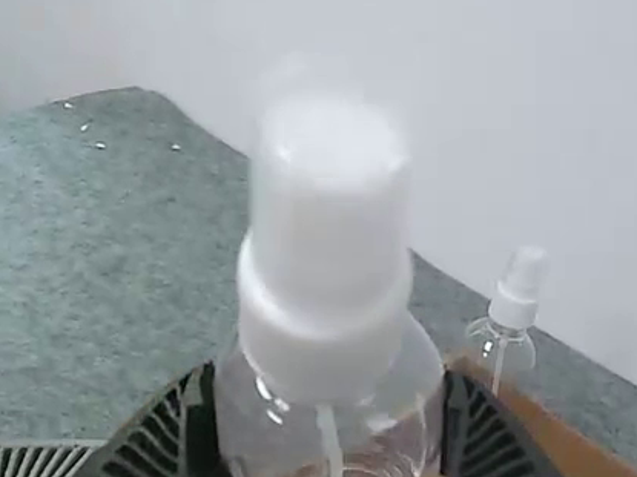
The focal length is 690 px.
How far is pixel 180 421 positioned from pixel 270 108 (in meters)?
0.581

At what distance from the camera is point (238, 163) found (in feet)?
2.254

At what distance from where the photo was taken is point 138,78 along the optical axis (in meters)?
0.807

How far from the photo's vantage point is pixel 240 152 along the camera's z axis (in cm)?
70.7

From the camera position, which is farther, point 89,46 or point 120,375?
point 89,46

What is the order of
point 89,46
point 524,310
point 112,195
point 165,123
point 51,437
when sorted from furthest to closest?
point 89,46 > point 165,123 > point 112,195 > point 51,437 > point 524,310

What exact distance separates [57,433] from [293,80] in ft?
1.225

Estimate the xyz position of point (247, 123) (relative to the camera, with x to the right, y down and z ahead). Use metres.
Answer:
(-0.070, -0.115, 0.701)

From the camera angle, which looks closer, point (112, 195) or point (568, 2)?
point (568, 2)

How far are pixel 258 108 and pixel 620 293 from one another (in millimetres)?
378

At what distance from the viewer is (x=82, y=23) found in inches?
33.41

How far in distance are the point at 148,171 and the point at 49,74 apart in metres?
0.385

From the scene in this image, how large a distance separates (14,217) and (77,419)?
0.228 meters

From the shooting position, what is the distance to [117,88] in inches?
33.25

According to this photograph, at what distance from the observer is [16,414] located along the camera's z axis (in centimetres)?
39.7

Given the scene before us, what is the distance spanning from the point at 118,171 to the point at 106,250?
0.128 metres

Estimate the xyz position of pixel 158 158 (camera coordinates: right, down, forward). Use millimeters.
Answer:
(-152, -76, 672)

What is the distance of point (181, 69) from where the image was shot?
74.8cm

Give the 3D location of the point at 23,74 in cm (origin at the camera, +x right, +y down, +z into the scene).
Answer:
(-40.9, -22.8, 99.5)

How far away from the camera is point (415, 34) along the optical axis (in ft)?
1.742

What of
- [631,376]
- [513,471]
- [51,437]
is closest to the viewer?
[513,471]

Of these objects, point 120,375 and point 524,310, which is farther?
point 120,375

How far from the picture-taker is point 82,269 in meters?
0.517
